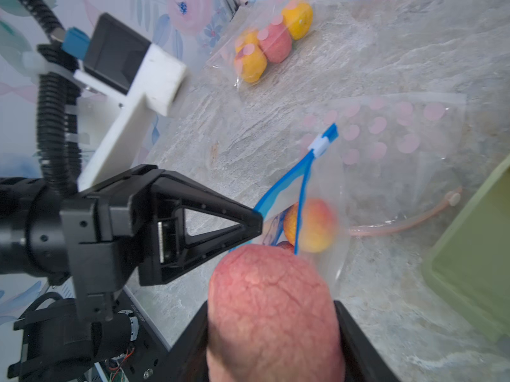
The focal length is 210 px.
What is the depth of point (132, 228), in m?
0.110
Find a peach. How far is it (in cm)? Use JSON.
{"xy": [270, 298], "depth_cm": 7.3}
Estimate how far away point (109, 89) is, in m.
0.123
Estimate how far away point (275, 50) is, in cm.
44.1
